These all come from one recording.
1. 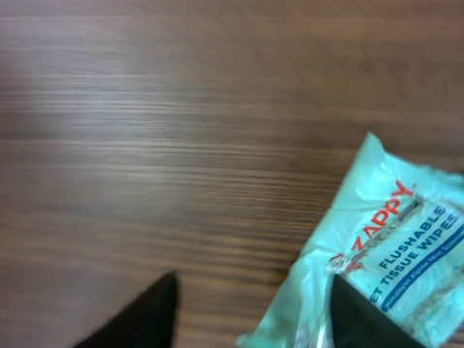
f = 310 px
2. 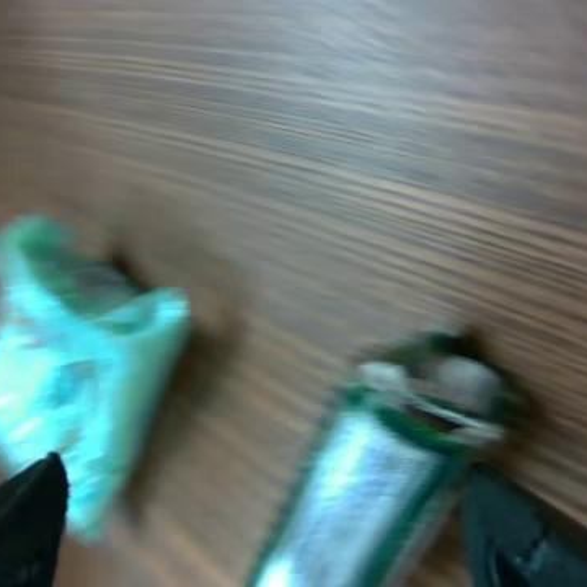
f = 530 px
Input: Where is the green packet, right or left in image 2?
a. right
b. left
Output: b
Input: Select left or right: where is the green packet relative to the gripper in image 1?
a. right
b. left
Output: a
